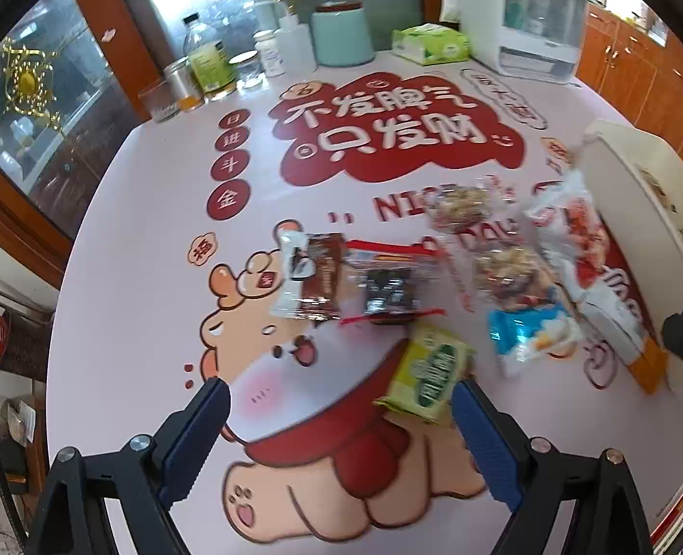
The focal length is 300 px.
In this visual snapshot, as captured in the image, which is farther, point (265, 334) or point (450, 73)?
point (450, 73)

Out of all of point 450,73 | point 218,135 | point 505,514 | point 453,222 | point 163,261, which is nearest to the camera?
point 505,514

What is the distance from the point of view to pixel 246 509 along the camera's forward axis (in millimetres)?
159

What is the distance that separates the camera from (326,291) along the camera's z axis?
0.221 meters

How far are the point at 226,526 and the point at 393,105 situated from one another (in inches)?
20.24

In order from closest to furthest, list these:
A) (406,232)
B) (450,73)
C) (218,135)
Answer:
(406,232), (218,135), (450,73)

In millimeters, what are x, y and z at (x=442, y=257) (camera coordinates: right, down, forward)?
(86, -18, 242)

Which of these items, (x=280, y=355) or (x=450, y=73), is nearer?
(x=280, y=355)

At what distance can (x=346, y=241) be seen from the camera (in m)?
0.260

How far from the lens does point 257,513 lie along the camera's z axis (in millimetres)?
158

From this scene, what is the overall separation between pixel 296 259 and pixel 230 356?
0.095m

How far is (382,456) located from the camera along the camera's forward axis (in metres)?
0.173

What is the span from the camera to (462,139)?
32.0 cm

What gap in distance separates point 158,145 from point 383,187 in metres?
0.420

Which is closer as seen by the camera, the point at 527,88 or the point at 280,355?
the point at 280,355

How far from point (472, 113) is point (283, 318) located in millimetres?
379

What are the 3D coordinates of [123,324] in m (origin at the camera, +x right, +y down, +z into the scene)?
(-0.229, 0.044, 0.249)

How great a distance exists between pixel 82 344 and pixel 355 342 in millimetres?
319

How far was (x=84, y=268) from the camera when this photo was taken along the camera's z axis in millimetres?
303

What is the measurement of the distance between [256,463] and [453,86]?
565mm

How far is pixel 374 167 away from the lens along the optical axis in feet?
1.000

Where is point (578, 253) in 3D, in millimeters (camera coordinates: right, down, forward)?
(192, -24, 185)

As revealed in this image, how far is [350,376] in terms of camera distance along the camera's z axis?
0.203 metres
